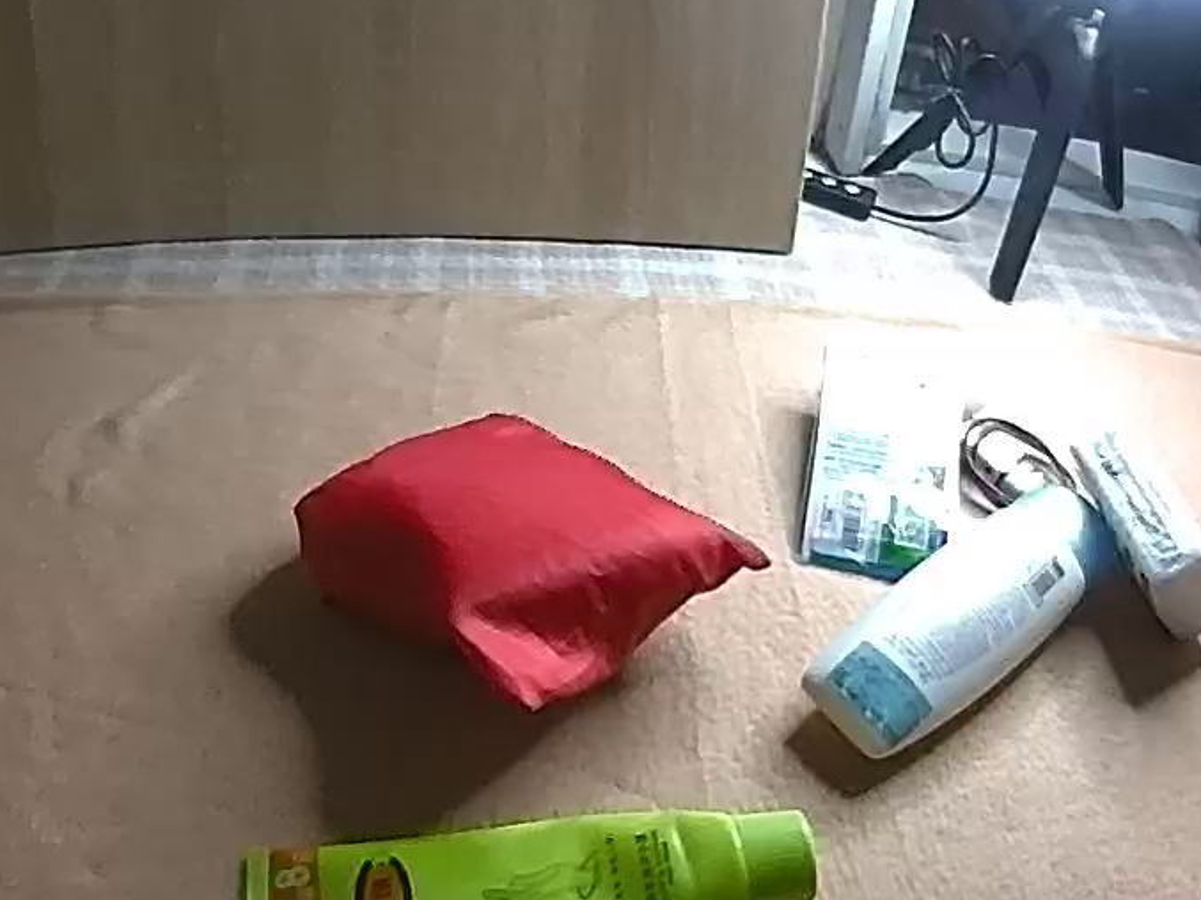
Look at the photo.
To pan the camera from the white cylindrical bottle near (1013, 576) toward the lime-green tube near (589, 888), which way should it not turn, right or left?
right
Cutting a strip off one side of this photo to lose the white cylindrical bottle near (1013, 576) but keep the lime-green tube near (589, 888), which side should I cut, right or left?
right
